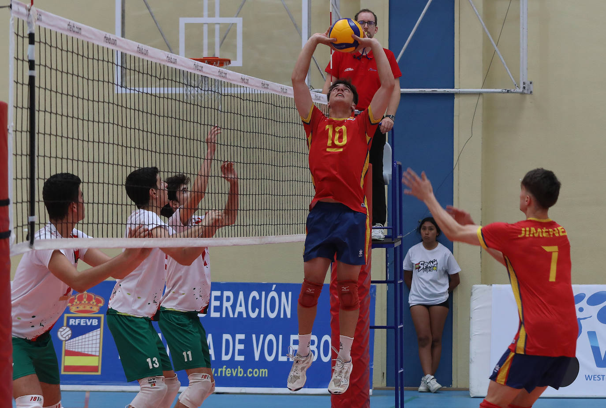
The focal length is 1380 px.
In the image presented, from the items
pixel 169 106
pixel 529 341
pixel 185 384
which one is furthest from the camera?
pixel 169 106

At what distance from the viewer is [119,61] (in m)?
20.1

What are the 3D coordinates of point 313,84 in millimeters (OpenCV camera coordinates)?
(158, -1742, 20234)

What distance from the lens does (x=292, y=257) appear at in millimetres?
20500

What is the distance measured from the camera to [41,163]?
62.7 ft

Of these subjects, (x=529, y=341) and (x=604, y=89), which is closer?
(x=529, y=341)

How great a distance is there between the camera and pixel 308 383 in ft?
58.7

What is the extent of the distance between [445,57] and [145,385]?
10881 millimetres

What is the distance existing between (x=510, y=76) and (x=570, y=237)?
8.48 ft

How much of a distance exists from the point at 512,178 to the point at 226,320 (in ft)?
16.7

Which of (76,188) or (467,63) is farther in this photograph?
(467,63)

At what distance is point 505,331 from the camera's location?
58.1ft

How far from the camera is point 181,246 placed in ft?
32.8

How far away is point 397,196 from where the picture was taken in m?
18.7

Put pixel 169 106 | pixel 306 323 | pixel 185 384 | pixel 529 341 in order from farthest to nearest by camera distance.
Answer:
pixel 169 106 > pixel 185 384 > pixel 306 323 > pixel 529 341

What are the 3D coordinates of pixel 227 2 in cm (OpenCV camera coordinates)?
(-108, -289, 1983)

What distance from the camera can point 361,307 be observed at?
42.0ft

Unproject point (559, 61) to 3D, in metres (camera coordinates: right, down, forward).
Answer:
(3.78, -2.11, 20.41)

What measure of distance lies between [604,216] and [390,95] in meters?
10.3

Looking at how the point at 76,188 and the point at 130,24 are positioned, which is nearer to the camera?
the point at 76,188

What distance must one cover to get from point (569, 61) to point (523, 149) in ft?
4.78

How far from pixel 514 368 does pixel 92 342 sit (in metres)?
10.1

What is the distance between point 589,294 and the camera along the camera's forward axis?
17891mm
